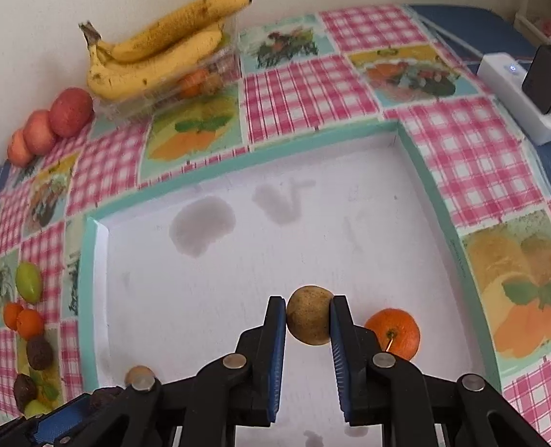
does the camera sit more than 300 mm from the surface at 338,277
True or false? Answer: False
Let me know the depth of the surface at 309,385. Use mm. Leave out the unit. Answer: 172
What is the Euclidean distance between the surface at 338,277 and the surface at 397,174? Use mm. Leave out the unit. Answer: 95
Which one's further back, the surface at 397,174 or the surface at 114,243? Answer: surface at 114,243
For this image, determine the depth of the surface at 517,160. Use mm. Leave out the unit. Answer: 196
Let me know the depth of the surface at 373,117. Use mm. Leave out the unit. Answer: 241
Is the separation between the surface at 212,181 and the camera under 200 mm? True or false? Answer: False
